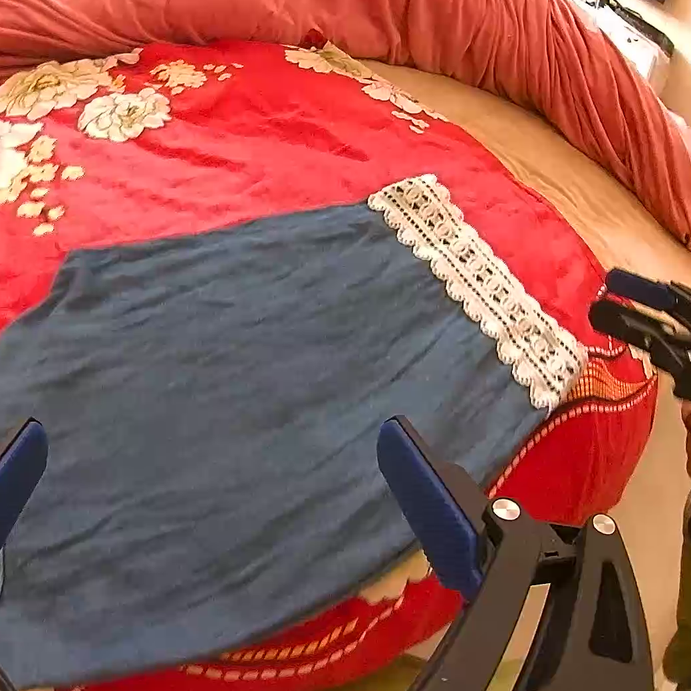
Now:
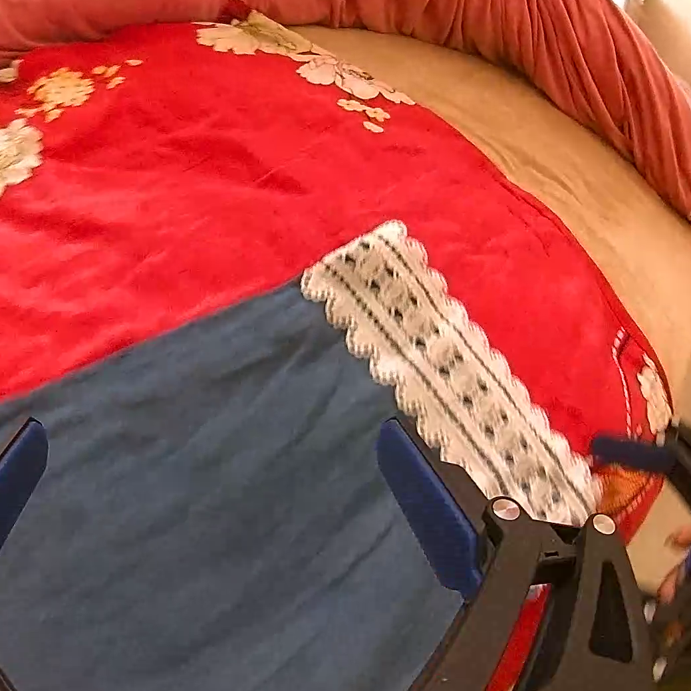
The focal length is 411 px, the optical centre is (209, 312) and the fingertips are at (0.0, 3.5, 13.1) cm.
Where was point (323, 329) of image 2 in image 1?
[382, 226]
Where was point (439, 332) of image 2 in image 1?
[458, 237]
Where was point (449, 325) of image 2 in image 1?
[465, 235]
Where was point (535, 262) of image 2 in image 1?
[530, 224]
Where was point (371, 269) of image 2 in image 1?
[413, 196]
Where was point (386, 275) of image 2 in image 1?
[423, 200]
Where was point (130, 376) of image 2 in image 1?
[257, 232]
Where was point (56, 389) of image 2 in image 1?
[200, 237]
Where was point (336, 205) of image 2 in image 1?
[388, 170]
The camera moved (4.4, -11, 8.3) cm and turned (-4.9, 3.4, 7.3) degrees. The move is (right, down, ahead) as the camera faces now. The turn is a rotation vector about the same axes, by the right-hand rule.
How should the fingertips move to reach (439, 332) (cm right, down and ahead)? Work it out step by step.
In image 1: (458, 237)
Lens distortion: too large to triangulate
Depth ≈ 18.3 cm
Right of the camera ≈ 11.6 cm
Down from the camera ≈ 1.1 cm
From the fingertips = (right, down, depth) - fingertips = (11.6, 1.1, 18.3) - (0.0, 3.5, 13.1) = (11.6, -2.4, 5.2) cm
Would the fingertips close on that exact spot? no
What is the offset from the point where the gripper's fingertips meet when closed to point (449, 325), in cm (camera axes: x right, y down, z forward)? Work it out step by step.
In image 1: (465, 235)
Lens distortion: too large to triangulate
Depth ≈ 18.4 cm
Right of the camera ≈ 12.3 cm
Down from the camera ≈ 0.7 cm
From the fingertips = (right, down, depth) - fingertips = (12.3, 0.7, 18.4) - (0.0, 3.5, 13.1) = (12.3, -2.8, 5.3) cm
Would the fingertips close on that exact spot? no
